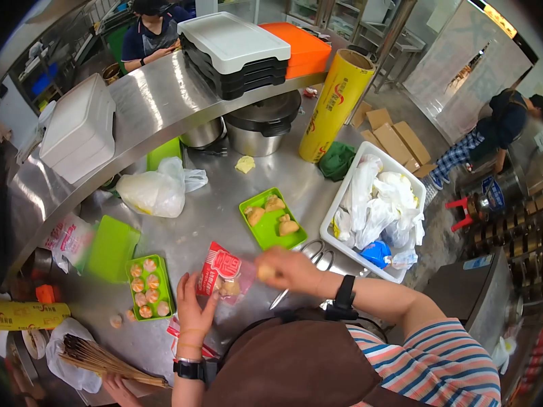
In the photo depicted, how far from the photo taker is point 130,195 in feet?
1.49

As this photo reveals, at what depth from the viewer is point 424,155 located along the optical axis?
1583 mm

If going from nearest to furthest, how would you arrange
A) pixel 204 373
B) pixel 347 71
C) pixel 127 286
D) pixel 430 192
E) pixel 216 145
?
1. pixel 204 373
2. pixel 347 71
3. pixel 127 286
4. pixel 216 145
5. pixel 430 192

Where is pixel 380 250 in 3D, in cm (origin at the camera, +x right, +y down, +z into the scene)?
(27.8, 11.8, 47.2)

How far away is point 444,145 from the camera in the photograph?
2.04m

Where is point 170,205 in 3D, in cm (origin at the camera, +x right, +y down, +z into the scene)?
(-24.9, 0.3, 47.1)

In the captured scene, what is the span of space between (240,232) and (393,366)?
461 millimetres

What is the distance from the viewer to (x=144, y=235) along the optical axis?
515 mm

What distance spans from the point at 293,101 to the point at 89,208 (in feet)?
2.61

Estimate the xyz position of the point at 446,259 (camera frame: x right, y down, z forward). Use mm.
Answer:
(1735, 526, 1471)

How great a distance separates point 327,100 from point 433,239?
191.8cm

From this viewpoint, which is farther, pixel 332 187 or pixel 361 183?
pixel 332 187

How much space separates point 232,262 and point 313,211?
275 millimetres

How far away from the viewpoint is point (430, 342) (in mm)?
161

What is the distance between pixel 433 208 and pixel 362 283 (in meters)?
2.02

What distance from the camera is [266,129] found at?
0.47 meters

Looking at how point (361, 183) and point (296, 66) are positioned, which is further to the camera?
point (361, 183)

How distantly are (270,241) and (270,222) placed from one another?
0.05 m

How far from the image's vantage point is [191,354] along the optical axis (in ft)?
0.97

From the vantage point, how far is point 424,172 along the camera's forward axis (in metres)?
1.49

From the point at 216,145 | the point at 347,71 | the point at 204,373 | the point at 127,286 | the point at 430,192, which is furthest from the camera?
the point at 430,192

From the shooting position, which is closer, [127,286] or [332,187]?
[127,286]

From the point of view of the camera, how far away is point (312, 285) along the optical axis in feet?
1.23
